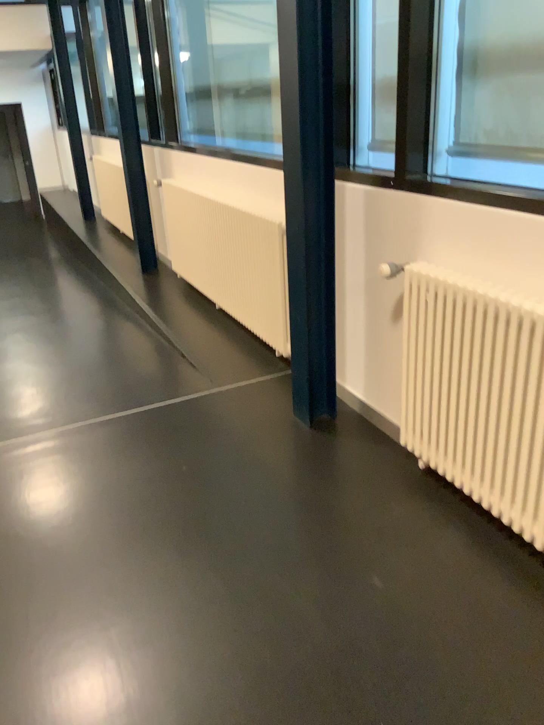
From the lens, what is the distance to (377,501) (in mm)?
2299

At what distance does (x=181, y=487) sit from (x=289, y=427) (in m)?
0.64

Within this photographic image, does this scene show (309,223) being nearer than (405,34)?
No

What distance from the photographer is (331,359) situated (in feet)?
9.25

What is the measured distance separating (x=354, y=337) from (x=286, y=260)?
48cm

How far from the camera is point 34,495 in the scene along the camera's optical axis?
2463mm

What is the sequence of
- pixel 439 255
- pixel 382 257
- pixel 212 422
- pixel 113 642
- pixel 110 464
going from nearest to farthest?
pixel 113 642, pixel 439 255, pixel 382 257, pixel 110 464, pixel 212 422

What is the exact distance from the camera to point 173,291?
4.93 metres

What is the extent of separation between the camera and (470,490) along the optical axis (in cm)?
209

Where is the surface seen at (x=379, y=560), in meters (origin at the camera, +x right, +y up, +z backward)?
(0.36, -0.68, -2.00)

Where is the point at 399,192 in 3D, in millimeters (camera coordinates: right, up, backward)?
(484, 610, -2273)

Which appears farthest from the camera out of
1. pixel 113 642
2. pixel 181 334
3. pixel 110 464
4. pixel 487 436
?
pixel 181 334

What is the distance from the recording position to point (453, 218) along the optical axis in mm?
2033

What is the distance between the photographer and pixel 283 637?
1.74m

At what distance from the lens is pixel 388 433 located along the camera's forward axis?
274cm

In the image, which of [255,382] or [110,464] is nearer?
[110,464]

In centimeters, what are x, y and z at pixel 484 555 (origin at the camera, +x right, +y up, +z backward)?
(70, -66, -199)

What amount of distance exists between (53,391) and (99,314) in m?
1.61

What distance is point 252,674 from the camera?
1630mm

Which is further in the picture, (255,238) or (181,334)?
(181,334)

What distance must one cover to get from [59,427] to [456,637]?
2101 mm

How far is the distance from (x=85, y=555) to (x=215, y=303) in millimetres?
2498

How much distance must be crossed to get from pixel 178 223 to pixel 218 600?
134 inches
